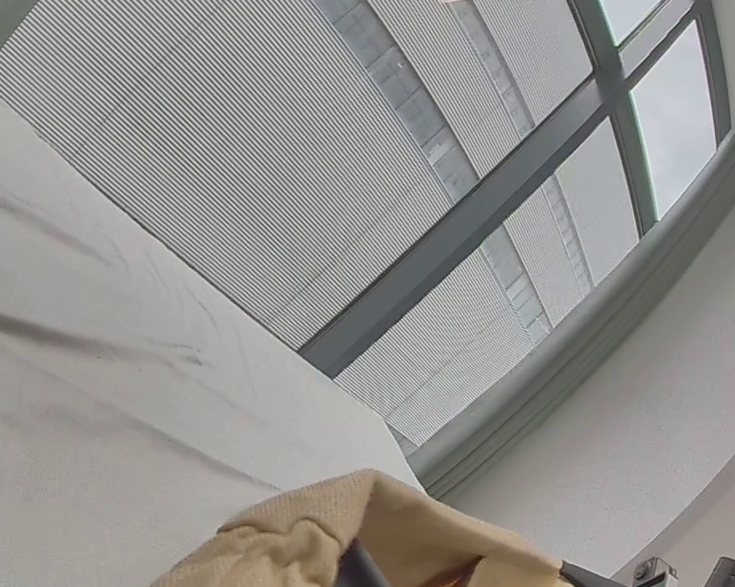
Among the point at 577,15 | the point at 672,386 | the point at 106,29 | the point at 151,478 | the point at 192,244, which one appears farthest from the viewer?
the point at 672,386

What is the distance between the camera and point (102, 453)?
35.4 centimetres

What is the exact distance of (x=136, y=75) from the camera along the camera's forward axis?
2.992 feet

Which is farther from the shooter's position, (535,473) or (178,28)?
(535,473)

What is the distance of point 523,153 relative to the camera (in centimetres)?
155.0

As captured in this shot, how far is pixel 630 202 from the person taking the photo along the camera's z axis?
6.255 feet

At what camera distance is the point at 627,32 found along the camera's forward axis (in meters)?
1.583

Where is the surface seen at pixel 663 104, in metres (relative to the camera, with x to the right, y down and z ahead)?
(1.388, -0.844, 1.748)

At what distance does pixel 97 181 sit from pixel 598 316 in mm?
1992

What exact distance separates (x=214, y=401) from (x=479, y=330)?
132.2cm

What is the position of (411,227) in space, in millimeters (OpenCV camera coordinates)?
(158, -231, 1524)

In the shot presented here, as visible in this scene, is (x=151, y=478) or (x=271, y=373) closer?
(x=151, y=478)

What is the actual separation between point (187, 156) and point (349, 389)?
0.989 metres

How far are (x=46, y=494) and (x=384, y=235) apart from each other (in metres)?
1.312

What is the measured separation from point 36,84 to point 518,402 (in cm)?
207.4

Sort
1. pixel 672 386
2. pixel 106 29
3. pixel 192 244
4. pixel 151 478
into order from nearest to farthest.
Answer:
pixel 151 478
pixel 106 29
pixel 192 244
pixel 672 386

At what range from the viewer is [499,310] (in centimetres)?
176.8

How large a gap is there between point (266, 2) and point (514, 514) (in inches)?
85.37

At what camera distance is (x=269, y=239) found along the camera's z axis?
129.4 cm

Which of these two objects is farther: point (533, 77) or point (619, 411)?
point (619, 411)

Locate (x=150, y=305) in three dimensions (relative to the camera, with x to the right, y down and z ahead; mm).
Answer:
(-372, 21, 688)

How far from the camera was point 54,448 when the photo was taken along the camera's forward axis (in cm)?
30.3

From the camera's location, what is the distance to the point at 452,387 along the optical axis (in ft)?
6.055
